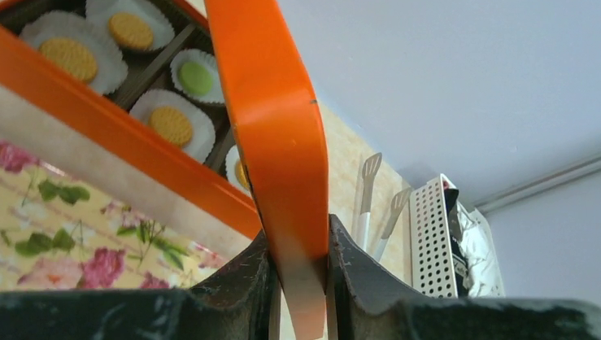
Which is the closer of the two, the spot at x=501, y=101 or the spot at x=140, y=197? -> spot at x=140, y=197
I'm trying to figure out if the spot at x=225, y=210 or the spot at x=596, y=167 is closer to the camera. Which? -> spot at x=225, y=210
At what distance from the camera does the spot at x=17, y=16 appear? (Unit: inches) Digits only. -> 11.8
